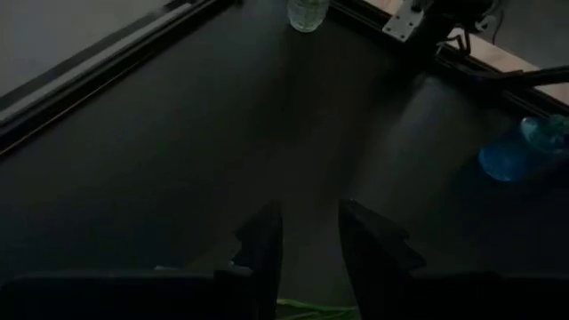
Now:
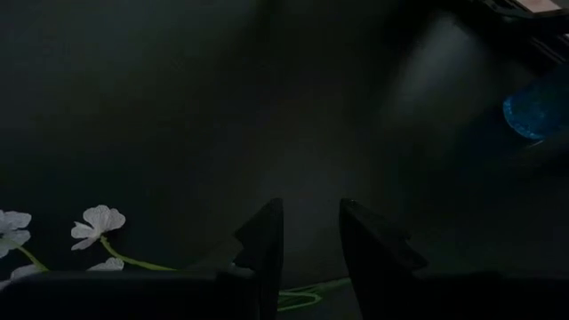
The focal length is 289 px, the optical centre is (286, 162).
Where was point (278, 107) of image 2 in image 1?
[323, 172]
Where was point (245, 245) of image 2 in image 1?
on the gripper
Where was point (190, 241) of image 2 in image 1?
[283, 277]
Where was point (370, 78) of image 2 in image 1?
[384, 140]
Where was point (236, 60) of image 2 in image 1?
[288, 141]
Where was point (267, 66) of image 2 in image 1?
[310, 142]
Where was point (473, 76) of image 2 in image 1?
[461, 125]
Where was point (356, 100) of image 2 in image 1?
[377, 158]
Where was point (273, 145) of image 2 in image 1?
[325, 201]
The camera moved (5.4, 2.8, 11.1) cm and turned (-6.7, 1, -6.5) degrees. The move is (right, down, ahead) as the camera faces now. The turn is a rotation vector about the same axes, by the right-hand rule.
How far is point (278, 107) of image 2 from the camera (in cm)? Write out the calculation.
Match in image 1: (323, 172)
Lens distortion: small
Corrected for the turn = (323, 172) rotated by (6.7, -1, 6.5) degrees = (319, 142)
Parallax in x = 319 − 278 = 41 px
Pixels from centre = 319 − 286 = 33 px
Depth = (focal length × move right − pixels from centre × move ahead) / parallax = (289 × 5.4 − 33 × 11.1) / 41 = (1560.6 − 366.3) / 41 = 1194.3 / 41 = 29.1 cm
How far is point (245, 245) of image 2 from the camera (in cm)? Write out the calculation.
Match in image 1: it moves with the camera, so can't triangulate
Depth by eye ≈ 6.9 cm
